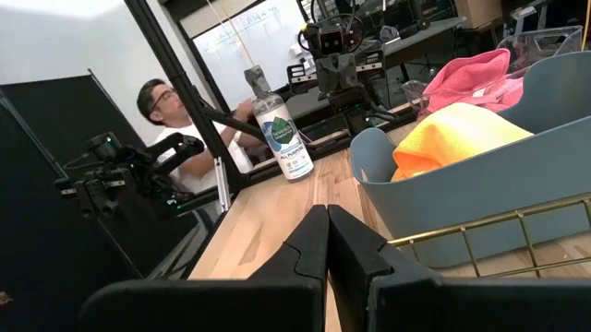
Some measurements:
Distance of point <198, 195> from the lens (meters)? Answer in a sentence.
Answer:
Seen from the camera, point <198, 195> lies at a depth of 0.897 m.
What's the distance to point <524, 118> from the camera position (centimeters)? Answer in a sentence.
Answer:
Point <524, 118> is at a depth of 38.3 cm.
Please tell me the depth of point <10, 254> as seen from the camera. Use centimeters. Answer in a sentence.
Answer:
Along the camera's viewing axis, point <10, 254> is 147.4 cm out.
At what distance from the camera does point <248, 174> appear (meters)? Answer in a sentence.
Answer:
From the lens, point <248, 174> is about 0.871 m away.
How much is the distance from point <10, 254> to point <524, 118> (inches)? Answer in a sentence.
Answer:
The distance separating point <10, 254> and point <524, 118> is roughly 82.8 in.
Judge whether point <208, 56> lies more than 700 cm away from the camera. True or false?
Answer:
false
